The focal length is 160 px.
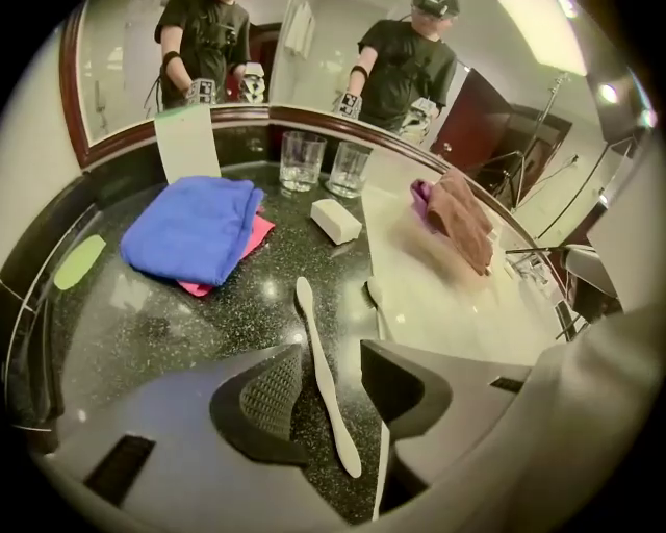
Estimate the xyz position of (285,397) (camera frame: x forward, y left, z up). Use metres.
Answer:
(0.085, 0.029, -0.089)

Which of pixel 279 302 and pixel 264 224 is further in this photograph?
pixel 264 224

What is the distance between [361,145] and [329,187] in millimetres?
122

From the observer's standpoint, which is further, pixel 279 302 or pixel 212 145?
pixel 212 145

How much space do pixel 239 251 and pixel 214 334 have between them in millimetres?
89

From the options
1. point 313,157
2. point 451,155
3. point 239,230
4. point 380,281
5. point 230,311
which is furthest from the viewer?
point 451,155

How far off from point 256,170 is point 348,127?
21.7 cm

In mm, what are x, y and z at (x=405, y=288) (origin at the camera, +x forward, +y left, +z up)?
(200, -104, -33)

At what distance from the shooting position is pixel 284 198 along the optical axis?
257mm

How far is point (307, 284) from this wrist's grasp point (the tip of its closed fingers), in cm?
7.4

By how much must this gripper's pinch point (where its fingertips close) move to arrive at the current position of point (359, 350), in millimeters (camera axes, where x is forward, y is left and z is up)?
(31, -22, -30)

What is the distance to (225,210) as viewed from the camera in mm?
162

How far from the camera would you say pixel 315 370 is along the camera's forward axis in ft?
0.395

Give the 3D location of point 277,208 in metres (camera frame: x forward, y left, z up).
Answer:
(0.236, 0.082, 0.090)

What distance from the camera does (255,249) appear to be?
0.181 metres

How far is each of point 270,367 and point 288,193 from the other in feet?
0.906

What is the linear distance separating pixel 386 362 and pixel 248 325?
0.393 ft

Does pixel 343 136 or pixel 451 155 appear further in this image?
pixel 451 155

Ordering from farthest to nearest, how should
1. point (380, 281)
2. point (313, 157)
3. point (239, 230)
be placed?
1. point (313, 157)
2. point (380, 281)
3. point (239, 230)

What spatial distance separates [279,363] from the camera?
0.259 feet

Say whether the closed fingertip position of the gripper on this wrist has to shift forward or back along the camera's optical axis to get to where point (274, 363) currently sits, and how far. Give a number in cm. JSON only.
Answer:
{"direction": "back", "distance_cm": 3.4}

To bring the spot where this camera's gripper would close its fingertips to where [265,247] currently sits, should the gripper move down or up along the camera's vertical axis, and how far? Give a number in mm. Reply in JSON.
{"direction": "up", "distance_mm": 75}

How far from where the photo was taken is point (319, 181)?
0.324 meters

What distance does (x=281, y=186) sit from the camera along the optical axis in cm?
27.8

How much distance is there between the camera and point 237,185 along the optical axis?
0.594ft

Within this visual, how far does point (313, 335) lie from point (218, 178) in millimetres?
243

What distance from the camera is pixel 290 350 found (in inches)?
3.71
